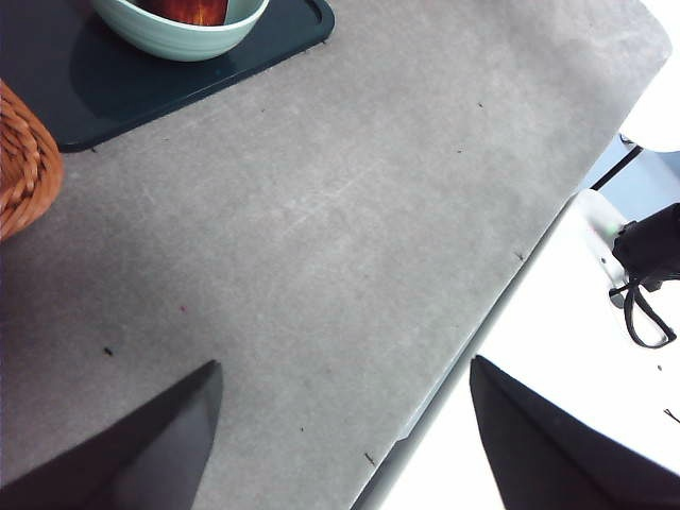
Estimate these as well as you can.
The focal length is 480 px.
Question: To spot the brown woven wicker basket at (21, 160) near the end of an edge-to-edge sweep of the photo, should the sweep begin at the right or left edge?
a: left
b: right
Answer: b

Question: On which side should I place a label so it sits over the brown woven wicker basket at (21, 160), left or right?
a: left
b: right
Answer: a

